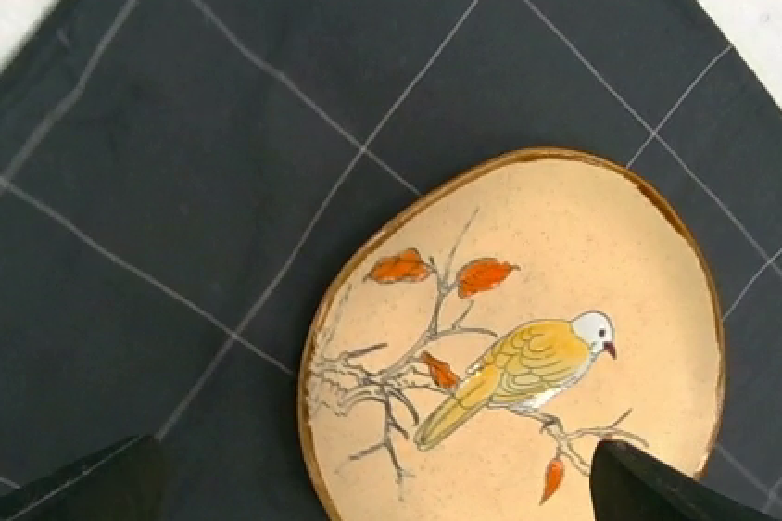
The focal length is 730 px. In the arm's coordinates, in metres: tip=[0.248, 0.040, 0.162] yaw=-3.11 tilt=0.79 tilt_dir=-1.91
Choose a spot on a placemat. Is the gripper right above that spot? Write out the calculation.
Placemat: at (95, 247)
Where the gripper would land: (263, 359)
Gap right in the image ≈ -0.058 m
Gap up in the image ≈ 0.042 m
Image right, in the arm's axes = (cos(yaw), sin(yaw)) = (cos(-3.11), sin(-3.11)) = (-1.000, -0.032)
Image up, in the arm's axes = (-sin(yaw), cos(yaw)) = (0.032, -1.000)
Move = gap right × image right + gap up × image up = -0.058 × (-1.000, -0.032) + 0.042 × (0.032, -1.000) = (0.059, -0.040) m
Goal = tip + move = (0.248, 0.040) + (0.059, -0.040) = (0.307, 0.000) m
Distance to move = √(0.059² + (-0.040)²) = 0.071 m
Lined up (within 0.02 m)? 0.071 ≥ 0.02, so no
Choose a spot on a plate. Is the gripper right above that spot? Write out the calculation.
Plate: at (514, 382)
Where the gripper would land: (263, 359)
Gap right in the image ≈ 0.108 m
Gap up in the image ≈ -0.014 m
Image right, in the arm's axes = (cos(yaw), sin(yaw)) = (cos(-3.11), sin(-3.11)) = (-1.000, -0.032)
Image up, in the arm's axes = (-sin(yaw), cos(yaw)) = (0.032, -1.000)
Move = gap right × image right + gap up × image up = 0.108 × (-1.000, -0.032) + (-0.014) × (0.032, -1.000) = (-0.108, 0.011) m
Goal = tip + move = (0.248, 0.040) + (-0.108, 0.011) = (0.140, 0.051) m
Distance to move = √((-0.108)² + 0.011²) = 0.109 m
Lined up (within 0.02 m)? 0.109 ≥ 0.02, so no
